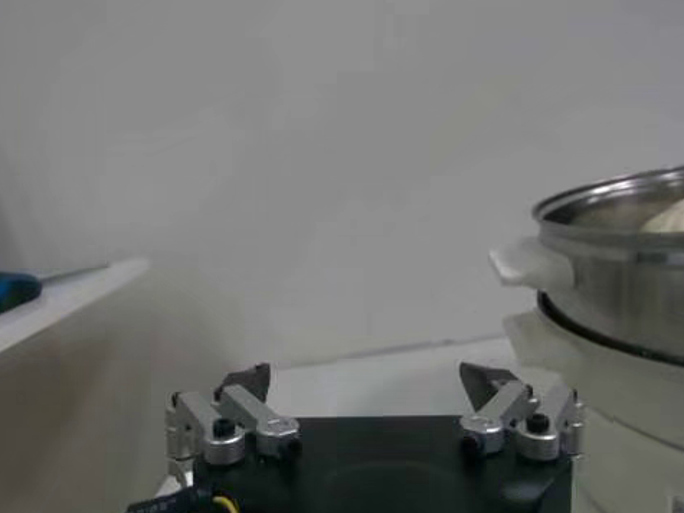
Question: Need depth of point 317,159 from the camera.
Answer: That's 64.8 centimeters.

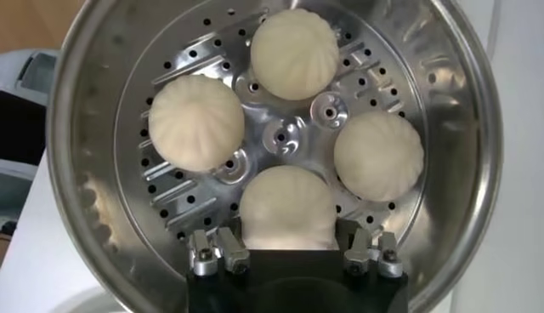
Question: Need depth of point 106,247 from the camera.
Answer: That's 17.3 centimeters.

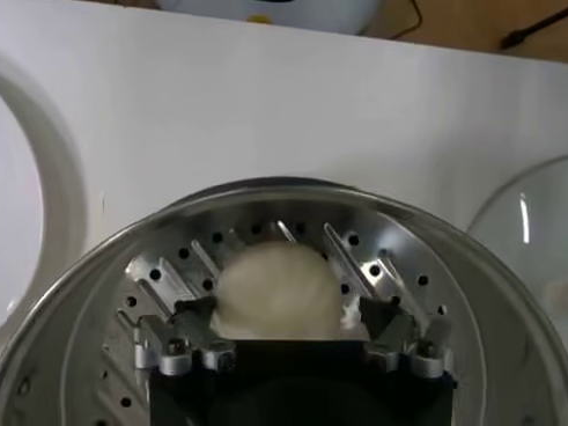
Question: Need depth of point 473,117 from the camera.
Answer: That's 40.0 centimeters.

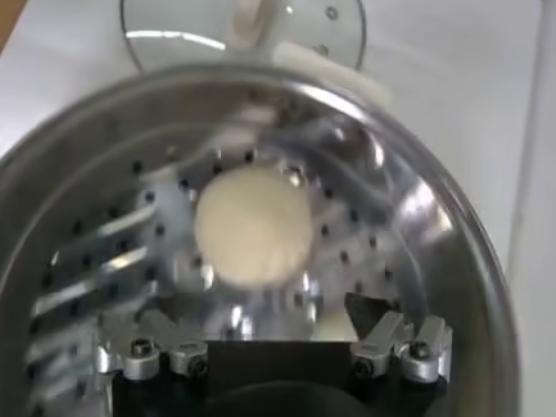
Question: Need depth of point 248,243 from the camera.
Answer: That's 24.2 centimeters.

